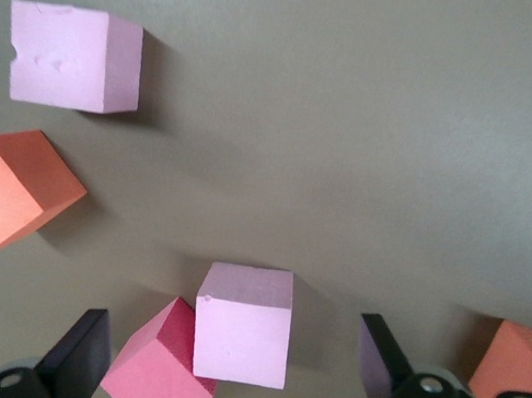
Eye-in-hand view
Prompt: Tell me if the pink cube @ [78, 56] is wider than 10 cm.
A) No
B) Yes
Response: A) No

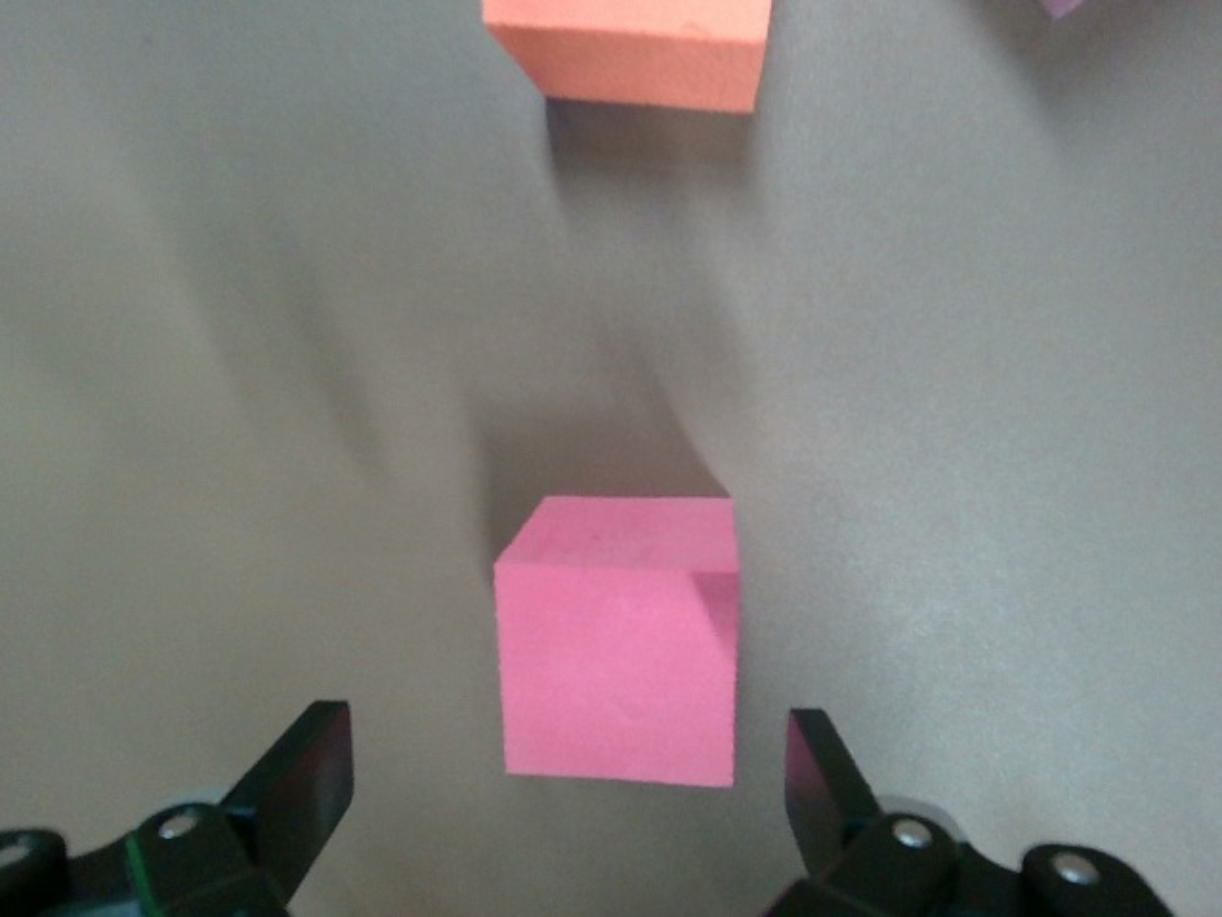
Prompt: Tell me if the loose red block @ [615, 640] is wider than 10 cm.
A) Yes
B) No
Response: B) No

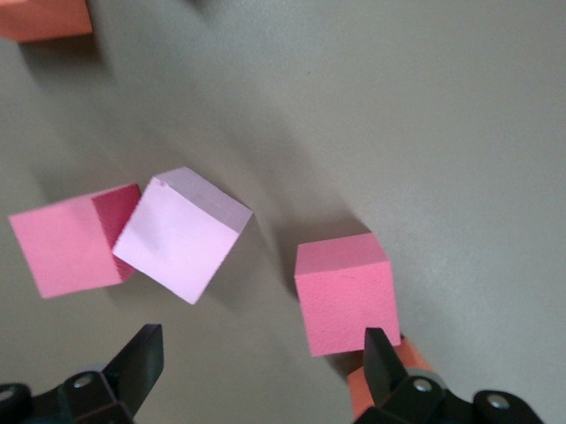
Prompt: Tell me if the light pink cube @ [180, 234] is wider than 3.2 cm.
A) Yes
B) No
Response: A) Yes

